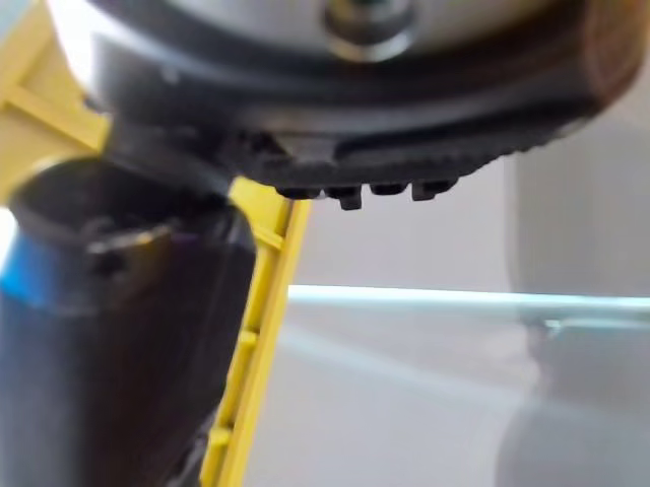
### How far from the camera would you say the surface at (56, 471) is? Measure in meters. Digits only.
0.047

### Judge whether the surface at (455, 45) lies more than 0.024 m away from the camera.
Yes

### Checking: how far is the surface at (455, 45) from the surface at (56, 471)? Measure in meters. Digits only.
0.087

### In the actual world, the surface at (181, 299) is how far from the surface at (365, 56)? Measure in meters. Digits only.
0.048

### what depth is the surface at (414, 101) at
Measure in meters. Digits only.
0.044

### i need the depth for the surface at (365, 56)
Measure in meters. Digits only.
0.041

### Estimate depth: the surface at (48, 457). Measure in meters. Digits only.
0.047

